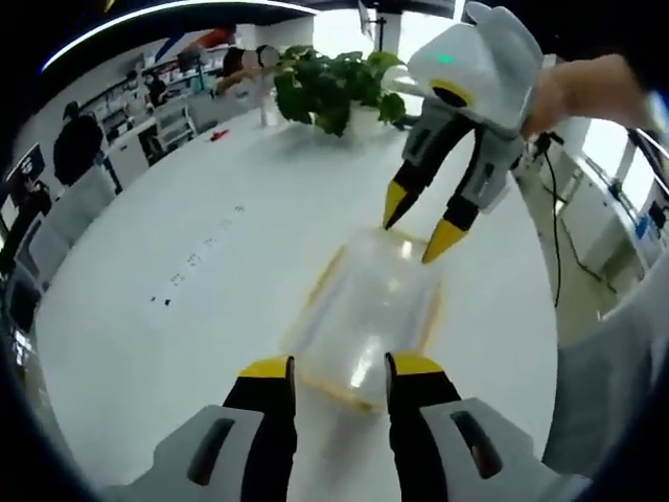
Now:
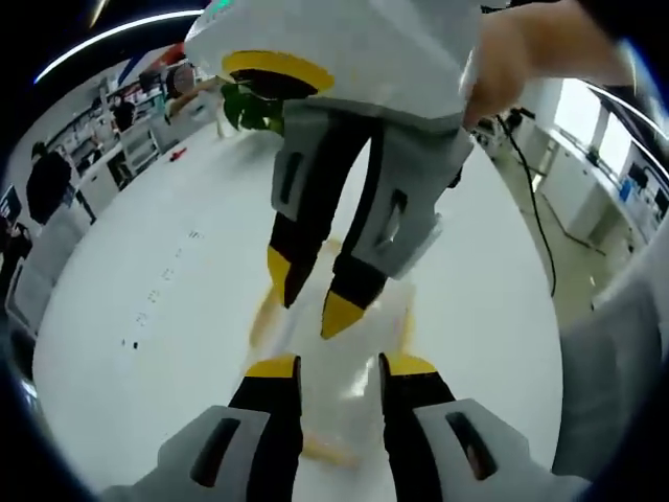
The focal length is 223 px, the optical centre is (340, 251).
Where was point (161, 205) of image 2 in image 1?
[203, 179]
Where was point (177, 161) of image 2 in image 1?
[218, 141]
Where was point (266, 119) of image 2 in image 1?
[312, 114]
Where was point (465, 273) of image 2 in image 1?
[482, 275]
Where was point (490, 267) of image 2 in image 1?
[504, 274]
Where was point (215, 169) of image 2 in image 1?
[260, 154]
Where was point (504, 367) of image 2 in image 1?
[508, 361]
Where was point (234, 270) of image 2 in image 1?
[280, 245]
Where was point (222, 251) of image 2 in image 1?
[268, 227]
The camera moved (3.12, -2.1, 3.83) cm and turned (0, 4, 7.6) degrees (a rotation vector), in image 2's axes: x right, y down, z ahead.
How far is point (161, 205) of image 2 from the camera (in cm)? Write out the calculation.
In image 1: (203, 179)
Lens distortion: too large to triangulate
Depth ≈ 38.8 cm
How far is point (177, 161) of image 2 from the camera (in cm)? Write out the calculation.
In image 1: (218, 141)
Lens distortion: too large to triangulate
Depth ≈ 55.1 cm
